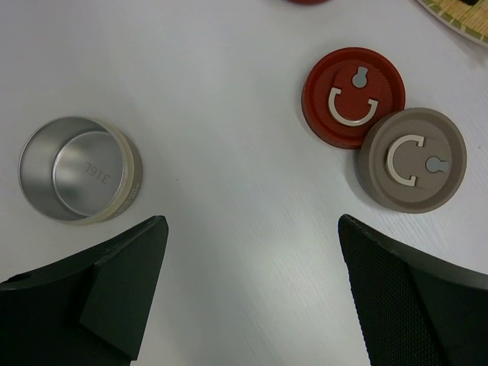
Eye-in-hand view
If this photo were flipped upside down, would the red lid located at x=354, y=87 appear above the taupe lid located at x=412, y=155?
no
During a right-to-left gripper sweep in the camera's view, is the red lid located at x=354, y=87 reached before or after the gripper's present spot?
before
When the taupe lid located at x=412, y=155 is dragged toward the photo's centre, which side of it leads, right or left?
left
